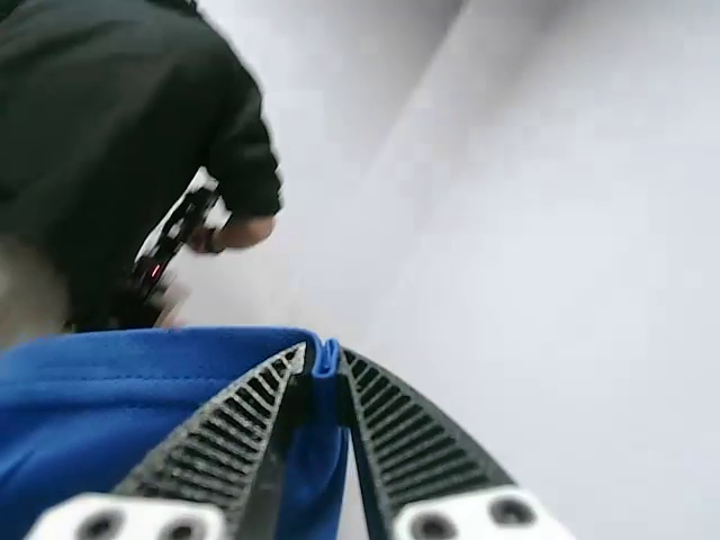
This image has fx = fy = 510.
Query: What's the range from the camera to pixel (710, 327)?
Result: 2.5 ft
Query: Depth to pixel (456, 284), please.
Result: 4.3 ft
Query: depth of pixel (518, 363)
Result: 3.3 ft
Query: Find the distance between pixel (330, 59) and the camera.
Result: 6.1 ft
